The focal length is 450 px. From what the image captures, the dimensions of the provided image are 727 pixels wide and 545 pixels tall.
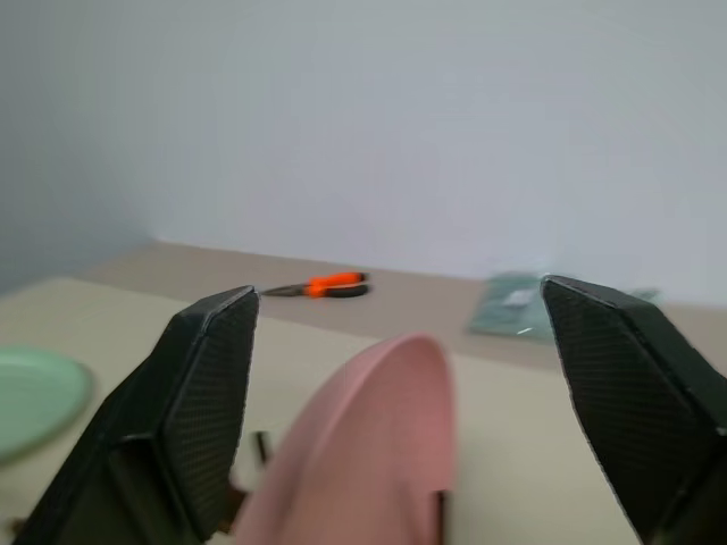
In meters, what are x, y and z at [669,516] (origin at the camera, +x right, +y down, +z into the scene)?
(0.044, 0.035, 0.063)

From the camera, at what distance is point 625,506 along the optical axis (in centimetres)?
7.3

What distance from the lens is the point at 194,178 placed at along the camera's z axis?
2.649 ft

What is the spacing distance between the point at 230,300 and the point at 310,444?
57 mm

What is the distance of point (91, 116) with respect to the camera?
854 mm

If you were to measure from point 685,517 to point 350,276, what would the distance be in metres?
0.605

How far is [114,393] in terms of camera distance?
0.201 feet

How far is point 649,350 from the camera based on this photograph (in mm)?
66

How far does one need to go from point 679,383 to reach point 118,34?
944 millimetres

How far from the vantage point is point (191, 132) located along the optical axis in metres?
0.776

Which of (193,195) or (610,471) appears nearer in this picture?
(610,471)

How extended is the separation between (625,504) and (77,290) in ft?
2.723

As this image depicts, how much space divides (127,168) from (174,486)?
36.87 inches

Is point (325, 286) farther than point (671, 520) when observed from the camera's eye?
Yes

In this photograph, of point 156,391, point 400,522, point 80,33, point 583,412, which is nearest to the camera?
point 156,391

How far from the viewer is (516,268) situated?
0.613 m

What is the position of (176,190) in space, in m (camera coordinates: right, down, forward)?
(-0.338, -0.152, 0.834)

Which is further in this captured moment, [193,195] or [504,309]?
[193,195]

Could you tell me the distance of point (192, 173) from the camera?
31.68 inches

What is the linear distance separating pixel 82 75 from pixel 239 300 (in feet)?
3.165

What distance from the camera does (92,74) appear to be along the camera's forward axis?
818 mm

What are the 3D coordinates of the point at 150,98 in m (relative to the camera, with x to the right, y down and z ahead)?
(-0.366, -0.307, 0.785)

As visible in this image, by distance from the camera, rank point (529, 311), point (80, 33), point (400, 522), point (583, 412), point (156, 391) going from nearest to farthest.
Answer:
1. point (156, 391)
2. point (583, 412)
3. point (400, 522)
4. point (529, 311)
5. point (80, 33)
